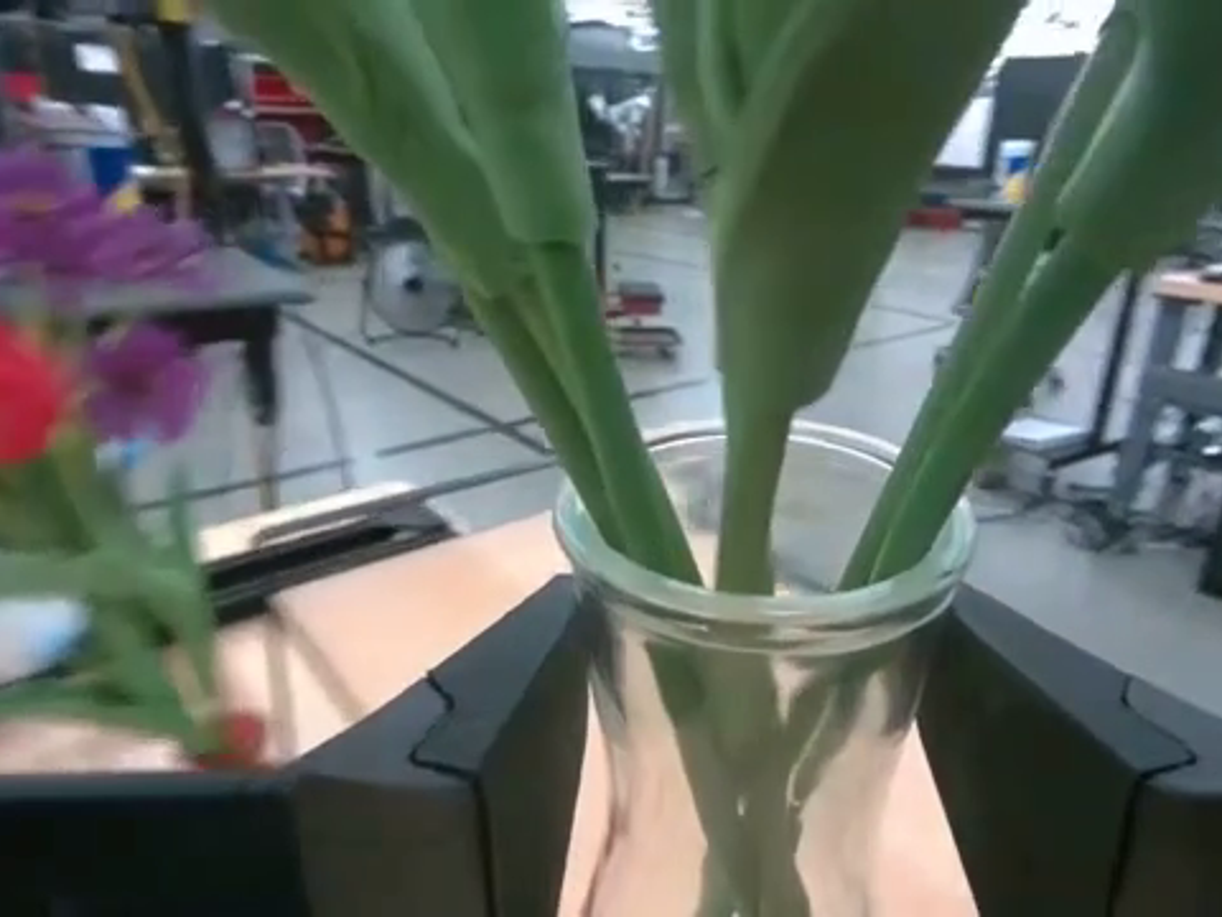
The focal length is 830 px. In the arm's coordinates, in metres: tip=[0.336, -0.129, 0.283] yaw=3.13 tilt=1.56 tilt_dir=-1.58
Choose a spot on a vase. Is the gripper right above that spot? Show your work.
Vase: pixel (754, 686)
Where the gripper would land: (749, 601)
Offset right in the picture: about -0.003 m
Offset up in the picture: about -0.025 m
Picture right, in the arm's axes = (cos(yaw), sin(yaw)) = (cos(3.13), sin(3.13)) = (-1.000, 0.012)
Picture up, in the arm's axes = (-sin(yaw), cos(yaw)) = (-0.012, -1.000)
Move = offset right * picture right + offset up * picture up = -0.003 * (-1.000, 0.012) + (-0.025) * (-0.012, -1.000) = (0.003, 0.025) m
Goal = tip + move = (0.336, -0.129) + (0.003, 0.025) = (0.339, -0.104) m
Distance to move = sqrt(0.003^2 + 0.025^2) = 0.025 m
Lined up (within 0.02 m)? 0.025 >= 0.02, so no
